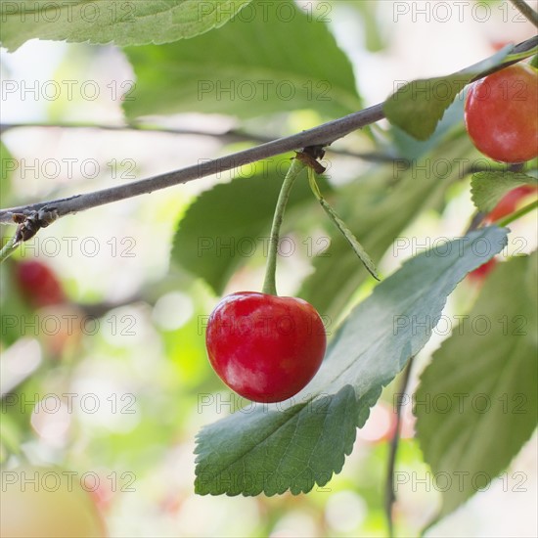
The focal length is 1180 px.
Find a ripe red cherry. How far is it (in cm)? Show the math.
Location: (265, 344)
Edge pixels: (207, 330), (322, 359)
Apparent size = √((322 − 207)² + (359 − 330)²) = 119 px
Physical size ≈ 1.8 cm
Depth = focal length × physical size / apparent size = 1180 × 1.8 / 119 = 17.8 cm
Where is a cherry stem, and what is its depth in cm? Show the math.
Location: (277, 225)
Edge pixels: (265, 292), (294, 158)
Apparent size = √((294 − 265)² + (292 − 158)²) = 137 px
Physical size ≈ 2.1 cm
Depth = focal length × physical size / apparent size = 1180 × 2.1 / 137 = 18.1 cm
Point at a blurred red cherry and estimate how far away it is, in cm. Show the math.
Location: (38, 284)
Edge pixels: (17, 263), (60, 303)
Apparent size = √((60 − 17)² + (303 − 263)²) = 59 px
Physical size ≈ 2.1 cm
Depth = focal length × physical size / apparent size = 1180 × 2.1 / 59 = 42.0 cm
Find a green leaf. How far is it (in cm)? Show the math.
Location: (338, 382)
Edge pixels: (215, 494), (494, 227)
Apparent size = √((494 − 215)² + (494 − 227)²) = 386 px
Physical size ≈ 6.1 cm
Depth = focal length × physical size / apparent size = 1180 × 6.1 / 386 = 18.6 cm
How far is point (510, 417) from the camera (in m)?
0.23
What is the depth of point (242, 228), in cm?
27.9
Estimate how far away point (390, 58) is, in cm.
45.6
